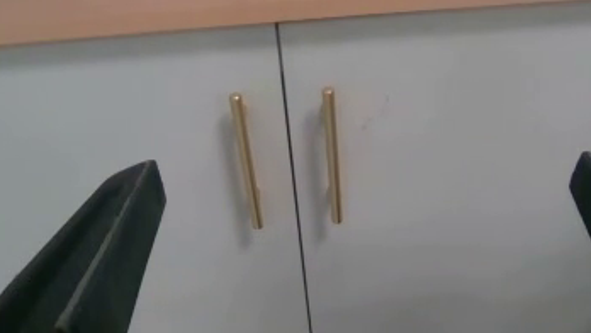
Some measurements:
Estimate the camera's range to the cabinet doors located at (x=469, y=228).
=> 57.2 centimetres
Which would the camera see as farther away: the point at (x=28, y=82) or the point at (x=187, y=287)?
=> The point at (x=187, y=287)
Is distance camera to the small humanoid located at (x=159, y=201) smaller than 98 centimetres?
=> No small humanoid visible
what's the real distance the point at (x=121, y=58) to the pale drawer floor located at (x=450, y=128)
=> Not in the image
